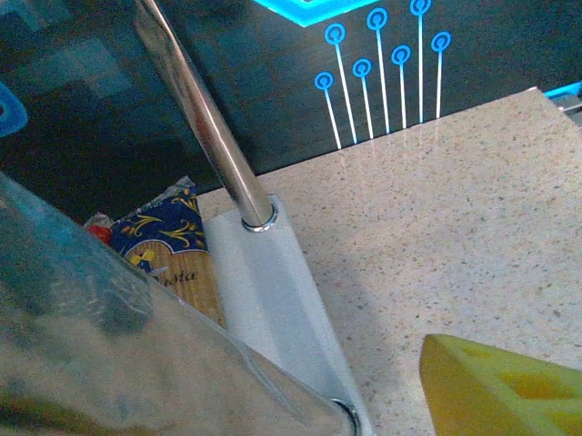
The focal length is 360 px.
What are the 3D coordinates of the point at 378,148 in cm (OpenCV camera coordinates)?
(9.3, -7.9, 38.2)

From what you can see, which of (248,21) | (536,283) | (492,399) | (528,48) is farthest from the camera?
(528,48)

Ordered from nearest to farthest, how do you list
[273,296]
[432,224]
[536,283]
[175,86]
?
[175,86] → [273,296] → [536,283] → [432,224]

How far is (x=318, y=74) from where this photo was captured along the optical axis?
1.080ft

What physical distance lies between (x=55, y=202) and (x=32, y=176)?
4.0cm

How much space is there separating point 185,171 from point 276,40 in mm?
171

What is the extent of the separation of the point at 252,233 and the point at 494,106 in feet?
0.959

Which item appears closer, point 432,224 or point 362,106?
point 432,224

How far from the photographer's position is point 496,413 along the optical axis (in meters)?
0.061

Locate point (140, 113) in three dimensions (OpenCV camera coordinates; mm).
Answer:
(-142, -102, 332)

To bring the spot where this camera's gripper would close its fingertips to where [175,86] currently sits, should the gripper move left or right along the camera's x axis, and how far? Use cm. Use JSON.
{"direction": "left", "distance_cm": 6.6}

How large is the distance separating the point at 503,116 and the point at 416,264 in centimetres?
19.3

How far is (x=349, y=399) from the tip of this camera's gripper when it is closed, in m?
0.122

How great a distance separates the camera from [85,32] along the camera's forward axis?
273mm

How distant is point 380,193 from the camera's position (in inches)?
13.63

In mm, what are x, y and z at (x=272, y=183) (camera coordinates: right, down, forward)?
(-22, -42, 393)

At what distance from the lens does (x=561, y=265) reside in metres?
0.262

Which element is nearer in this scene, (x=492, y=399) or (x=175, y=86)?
(x=492, y=399)

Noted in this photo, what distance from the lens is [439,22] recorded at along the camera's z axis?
307mm

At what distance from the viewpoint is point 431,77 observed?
347 millimetres

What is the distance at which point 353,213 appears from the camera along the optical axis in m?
0.341

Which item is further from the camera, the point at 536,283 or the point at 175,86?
the point at 536,283

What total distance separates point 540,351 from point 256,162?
30.3 centimetres

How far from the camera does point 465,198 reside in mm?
318

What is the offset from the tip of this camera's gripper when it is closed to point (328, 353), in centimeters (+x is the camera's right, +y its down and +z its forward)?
(2.0, 4.3, 11.6)

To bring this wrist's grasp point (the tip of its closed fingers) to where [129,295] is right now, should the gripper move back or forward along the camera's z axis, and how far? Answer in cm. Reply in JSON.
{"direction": "back", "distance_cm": 2.8}

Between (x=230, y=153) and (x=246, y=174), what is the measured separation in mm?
22
